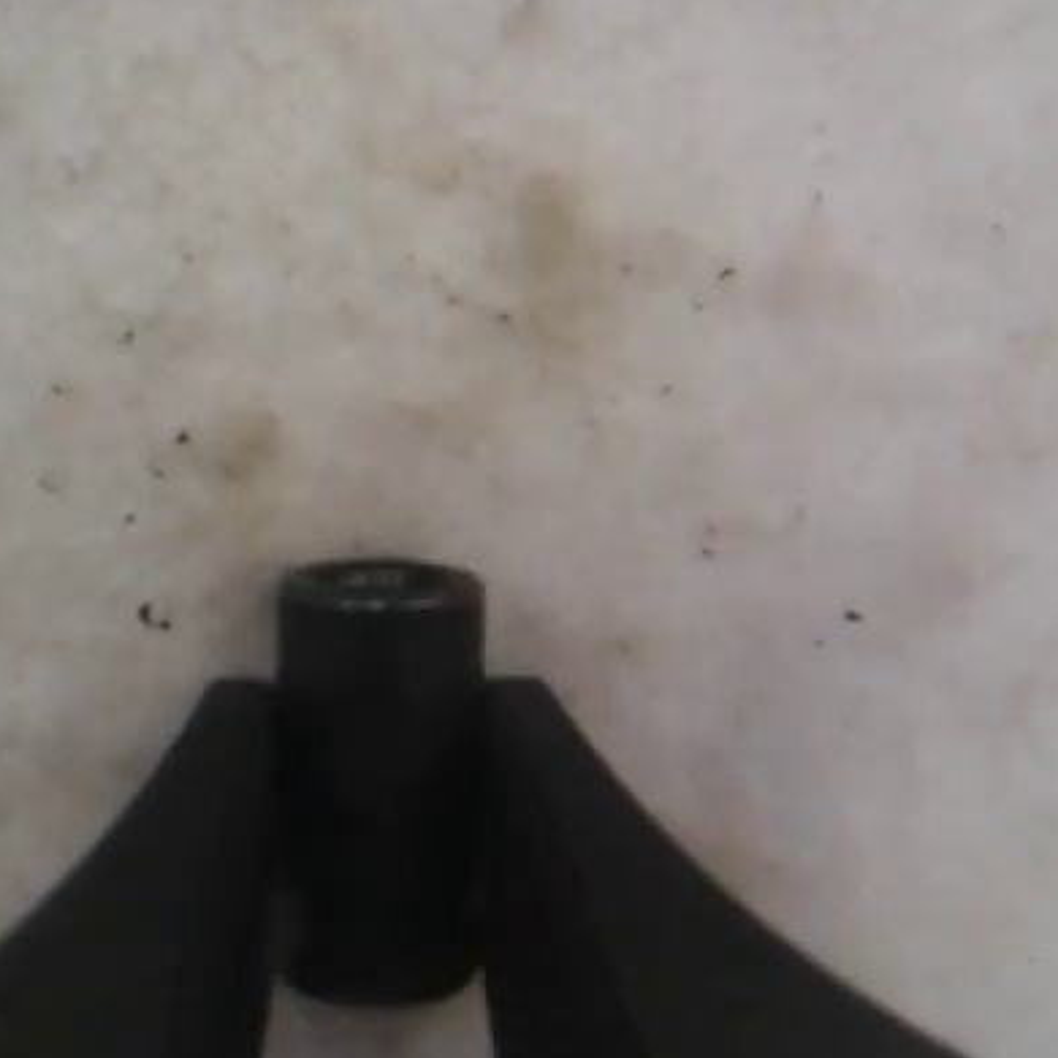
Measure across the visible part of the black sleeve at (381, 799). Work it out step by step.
Actual size ≈ 3.5 cm
Opposite edges: (381, 560), (381, 1005)
Size in the image = 1005 − 560 = 445 px
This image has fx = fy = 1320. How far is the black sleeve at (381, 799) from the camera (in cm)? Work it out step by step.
Depth = focal length × actual size / size in the image = 1320 × 3.5 / 445 = 10.4 cm
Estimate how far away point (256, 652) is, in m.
0.119
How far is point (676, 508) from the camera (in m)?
0.119
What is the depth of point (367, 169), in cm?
11.6
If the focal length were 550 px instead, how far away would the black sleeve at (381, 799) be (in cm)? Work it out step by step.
Depth = focal length × actual size / size in the image = 550 × 3.5 / 445 = 4.3 cm
